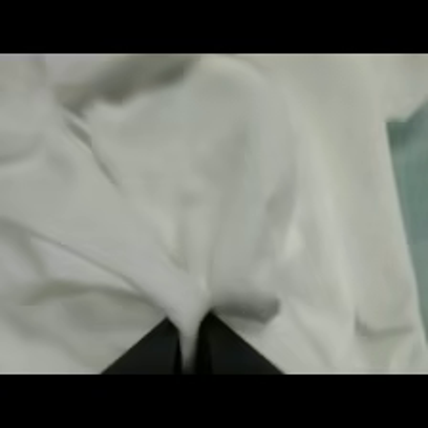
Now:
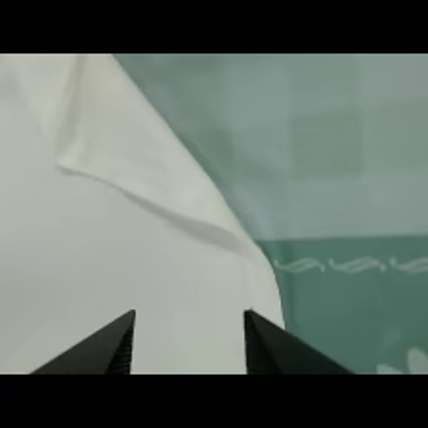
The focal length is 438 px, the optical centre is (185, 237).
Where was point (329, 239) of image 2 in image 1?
out of view
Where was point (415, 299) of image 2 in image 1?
out of view
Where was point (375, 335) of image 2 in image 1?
out of view
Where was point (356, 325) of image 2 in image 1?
out of view
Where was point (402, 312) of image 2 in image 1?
out of view
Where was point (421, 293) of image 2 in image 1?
out of view
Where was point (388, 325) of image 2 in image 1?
out of view
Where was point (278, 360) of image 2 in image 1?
on the gripper
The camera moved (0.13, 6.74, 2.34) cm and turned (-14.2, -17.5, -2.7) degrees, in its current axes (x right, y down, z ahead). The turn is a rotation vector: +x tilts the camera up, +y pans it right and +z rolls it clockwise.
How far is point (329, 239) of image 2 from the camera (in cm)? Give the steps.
In image 1: out of view, so can't triangulate
Estimated depth ≈ 28.4 cm
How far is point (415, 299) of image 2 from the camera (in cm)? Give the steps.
In image 1: out of view, so can't triangulate
Estimated depth ≈ 26.7 cm
